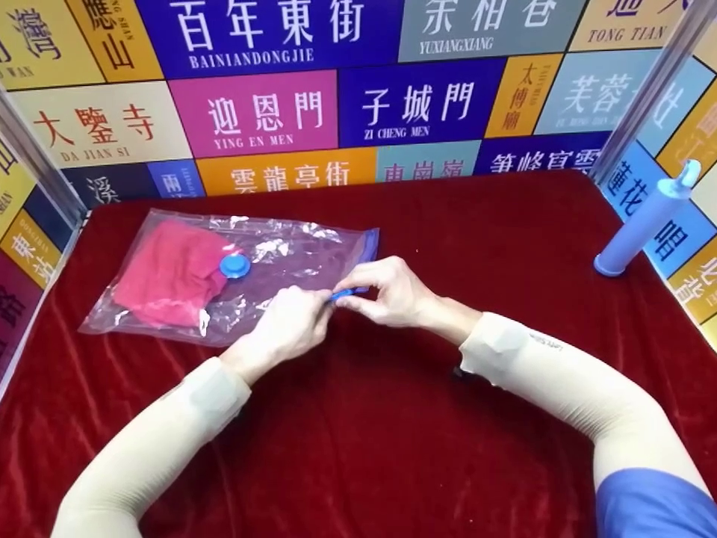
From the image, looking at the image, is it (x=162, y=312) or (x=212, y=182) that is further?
(x=212, y=182)

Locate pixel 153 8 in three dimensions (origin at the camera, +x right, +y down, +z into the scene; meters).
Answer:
(-0.318, -0.403, 0.594)

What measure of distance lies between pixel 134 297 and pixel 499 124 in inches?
30.96

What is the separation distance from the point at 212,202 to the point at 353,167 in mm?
323

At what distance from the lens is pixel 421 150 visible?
0.872 metres

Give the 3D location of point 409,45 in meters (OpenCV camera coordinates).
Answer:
(0.088, -0.385, 0.695)

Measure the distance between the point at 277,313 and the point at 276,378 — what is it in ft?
0.451

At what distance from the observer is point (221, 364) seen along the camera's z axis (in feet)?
1.545

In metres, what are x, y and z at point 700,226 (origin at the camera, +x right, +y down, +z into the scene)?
(0.607, -0.076, 0.750)

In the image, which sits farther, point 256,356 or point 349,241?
point 349,241

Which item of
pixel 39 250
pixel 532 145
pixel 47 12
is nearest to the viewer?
pixel 47 12

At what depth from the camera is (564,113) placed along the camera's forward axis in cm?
84.2

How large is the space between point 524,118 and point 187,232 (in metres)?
0.721

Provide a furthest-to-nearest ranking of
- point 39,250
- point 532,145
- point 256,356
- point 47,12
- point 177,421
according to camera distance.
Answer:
point 532,145
point 39,250
point 47,12
point 256,356
point 177,421

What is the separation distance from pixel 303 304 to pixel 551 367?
0.304 metres

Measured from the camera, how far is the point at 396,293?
0.516 meters

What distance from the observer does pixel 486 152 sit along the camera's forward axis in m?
0.898

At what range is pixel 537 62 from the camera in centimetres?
75.3

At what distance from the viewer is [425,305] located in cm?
52.0

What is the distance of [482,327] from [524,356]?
0.182ft

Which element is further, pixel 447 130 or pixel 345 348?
pixel 447 130

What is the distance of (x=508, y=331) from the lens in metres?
0.490

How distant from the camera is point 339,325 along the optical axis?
2.215 feet
